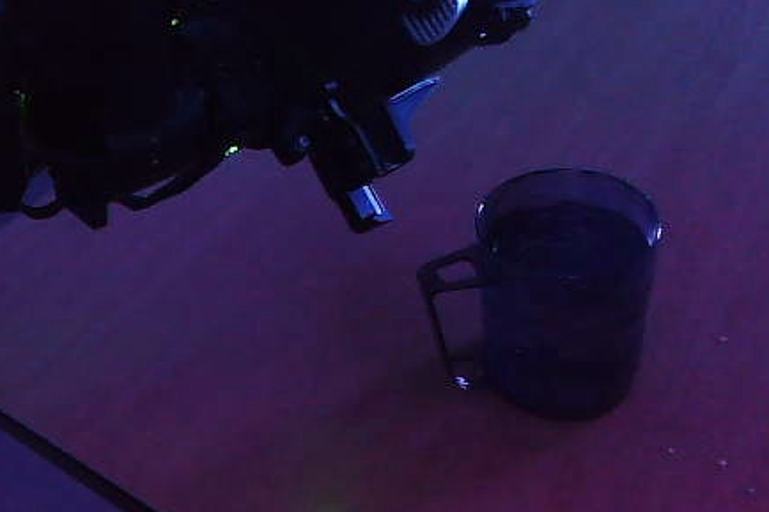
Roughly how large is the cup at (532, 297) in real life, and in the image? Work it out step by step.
Real size ≈ 11.7 cm
Edge pixels: (515, 404), (554, 168)
Size in pixels = √((554 − 515)² + (404 − 168)²) = 239 px
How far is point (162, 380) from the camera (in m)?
0.463
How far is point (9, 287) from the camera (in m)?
0.550
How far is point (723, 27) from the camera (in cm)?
63.4
